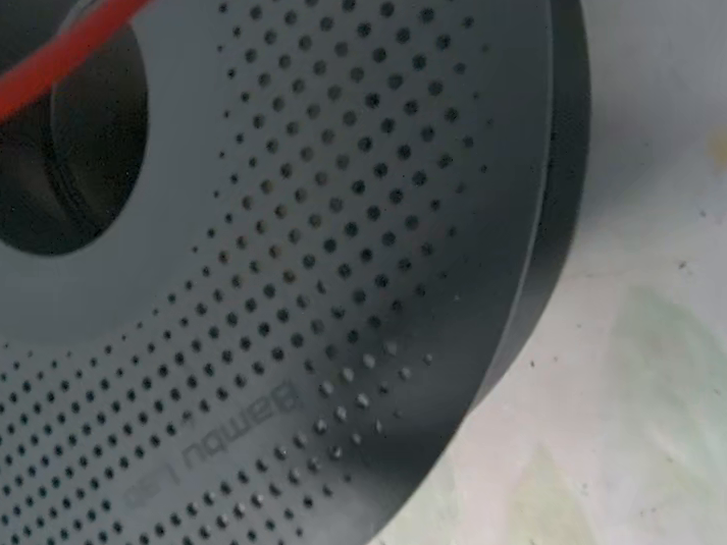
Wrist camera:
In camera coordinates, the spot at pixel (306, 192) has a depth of 116 millimetres.
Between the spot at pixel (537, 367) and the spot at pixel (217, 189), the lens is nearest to the spot at pixel (217, 189).
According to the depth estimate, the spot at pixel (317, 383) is 118 millimetres from the camera.
